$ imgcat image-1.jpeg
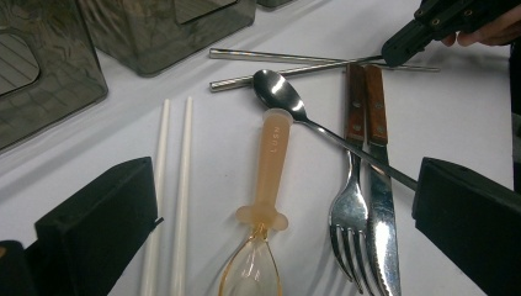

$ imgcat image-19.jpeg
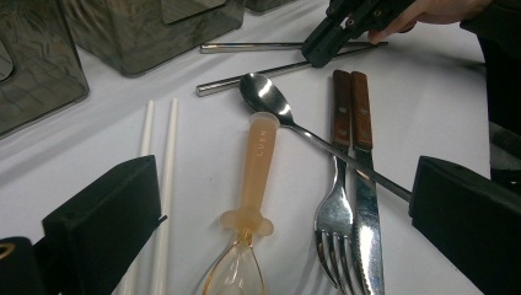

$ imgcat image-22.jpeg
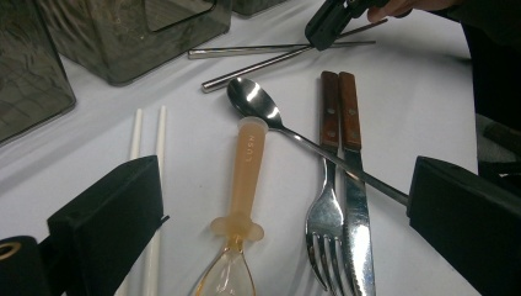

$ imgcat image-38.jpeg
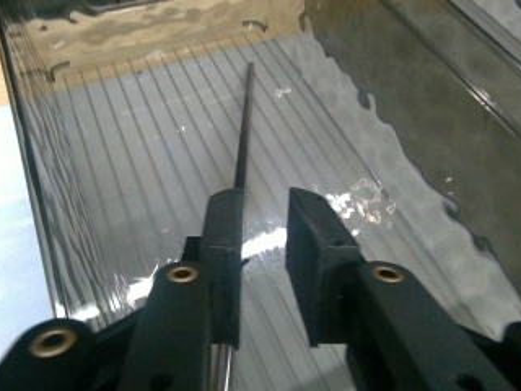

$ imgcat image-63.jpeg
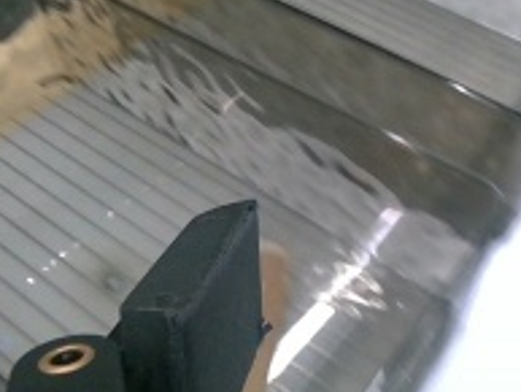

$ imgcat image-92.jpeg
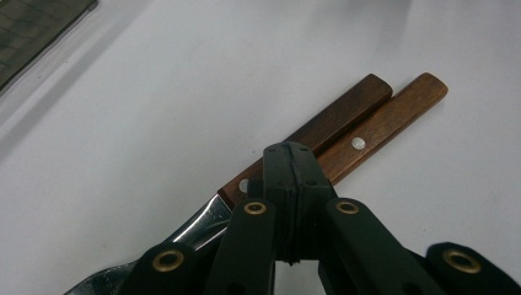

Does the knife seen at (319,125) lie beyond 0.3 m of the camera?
no
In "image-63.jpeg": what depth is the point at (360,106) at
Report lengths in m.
I'd estimate 0.249 m.
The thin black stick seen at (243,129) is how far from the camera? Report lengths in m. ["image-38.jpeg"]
That's 0.206 m.
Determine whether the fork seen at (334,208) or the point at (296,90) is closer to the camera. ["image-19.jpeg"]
the fork seen at (334,208)
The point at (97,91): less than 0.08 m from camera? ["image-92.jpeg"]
no
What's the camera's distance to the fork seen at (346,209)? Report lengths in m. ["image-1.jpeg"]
It's roughly 0.155 m from the lens.
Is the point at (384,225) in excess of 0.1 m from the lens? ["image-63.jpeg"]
yes
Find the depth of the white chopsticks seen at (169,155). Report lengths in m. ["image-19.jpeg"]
Maybe 0.164 m.
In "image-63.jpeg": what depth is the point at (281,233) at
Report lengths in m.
Its depth is about 0.265 m.
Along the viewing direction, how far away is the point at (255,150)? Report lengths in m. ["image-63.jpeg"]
0.264 m, roughly.
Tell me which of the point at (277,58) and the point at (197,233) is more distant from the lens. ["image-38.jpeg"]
I think the point at (277,58).
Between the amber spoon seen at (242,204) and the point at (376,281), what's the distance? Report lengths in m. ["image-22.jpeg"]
0.081 m or so.
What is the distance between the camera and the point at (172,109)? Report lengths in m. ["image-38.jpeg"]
Around 0.206 m.
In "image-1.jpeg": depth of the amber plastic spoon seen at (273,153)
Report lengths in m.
0.161 m, roughly.
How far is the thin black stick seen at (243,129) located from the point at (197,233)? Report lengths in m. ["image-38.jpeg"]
The distance is about 0.069 m.
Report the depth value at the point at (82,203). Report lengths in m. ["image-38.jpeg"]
Estimated at 0.170 m.
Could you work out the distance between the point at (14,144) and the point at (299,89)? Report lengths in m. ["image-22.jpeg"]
Straight line: 0.207 m.
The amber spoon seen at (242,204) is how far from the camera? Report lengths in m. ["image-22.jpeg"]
0.143 m or so.
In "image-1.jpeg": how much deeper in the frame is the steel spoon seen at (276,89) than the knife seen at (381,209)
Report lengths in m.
by 0.045 m
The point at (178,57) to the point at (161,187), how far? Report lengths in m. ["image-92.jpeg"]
Around 0.077 m, point to point.
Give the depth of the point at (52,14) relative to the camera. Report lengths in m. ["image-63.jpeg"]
Roughly 0.310 m from the viewpoint.
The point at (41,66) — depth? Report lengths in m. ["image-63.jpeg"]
It's about 0.334 m away.
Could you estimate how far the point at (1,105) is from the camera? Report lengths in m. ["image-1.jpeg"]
Roughly 0.139 m from the viewpoint.
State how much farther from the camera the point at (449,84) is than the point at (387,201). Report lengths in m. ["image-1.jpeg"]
That's about 0.110 m.
